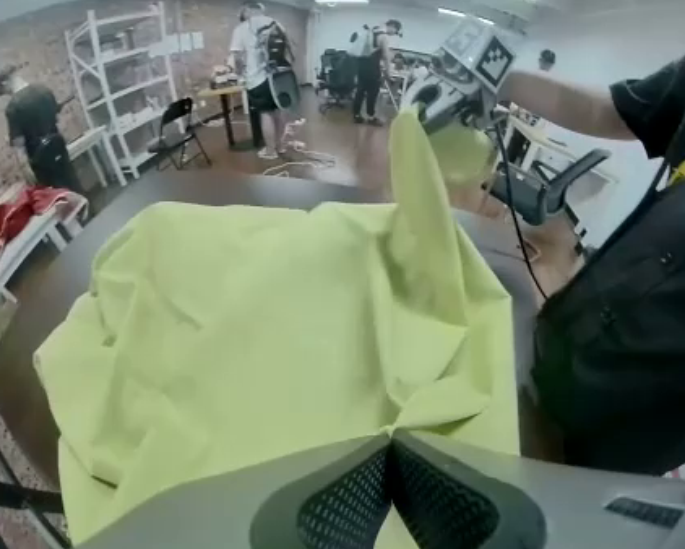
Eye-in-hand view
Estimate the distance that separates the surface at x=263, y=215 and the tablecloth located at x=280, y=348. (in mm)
281
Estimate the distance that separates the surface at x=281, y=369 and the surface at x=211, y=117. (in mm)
5242
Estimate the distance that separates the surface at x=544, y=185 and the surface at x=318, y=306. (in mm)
1445
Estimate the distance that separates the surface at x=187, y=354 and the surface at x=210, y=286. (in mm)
110
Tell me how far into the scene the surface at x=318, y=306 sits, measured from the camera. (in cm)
35.0
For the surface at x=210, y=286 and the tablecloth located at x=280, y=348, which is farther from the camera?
surface at x=210, y=286
